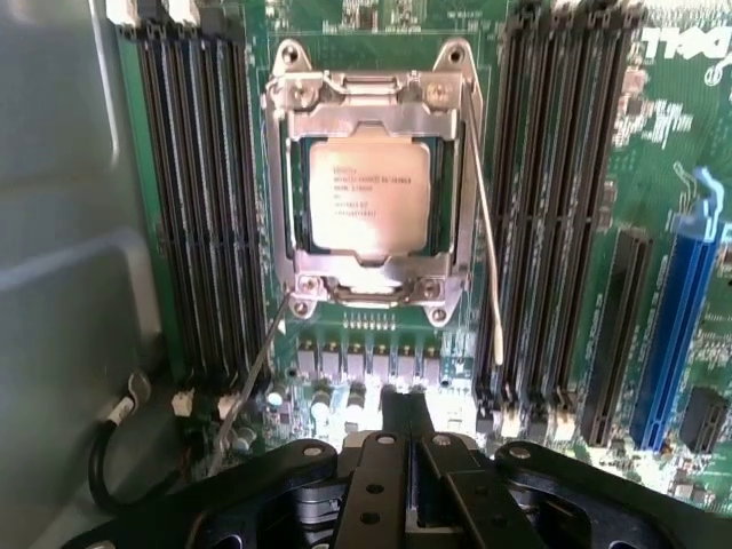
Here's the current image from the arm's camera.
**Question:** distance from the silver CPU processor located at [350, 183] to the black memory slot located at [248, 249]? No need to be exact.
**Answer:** I get 5 centimetres.

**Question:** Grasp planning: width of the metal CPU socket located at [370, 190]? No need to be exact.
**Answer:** 4 centimetres

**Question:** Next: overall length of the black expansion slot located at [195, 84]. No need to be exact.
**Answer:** It measures roughly 14 centimetres.

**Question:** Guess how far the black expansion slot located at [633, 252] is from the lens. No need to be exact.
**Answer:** Estimated at 15 centimetres.

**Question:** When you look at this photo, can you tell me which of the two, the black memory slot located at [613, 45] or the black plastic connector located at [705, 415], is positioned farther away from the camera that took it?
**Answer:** The black plastic connector, by depth.

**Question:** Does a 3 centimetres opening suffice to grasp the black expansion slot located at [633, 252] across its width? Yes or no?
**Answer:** Yes.

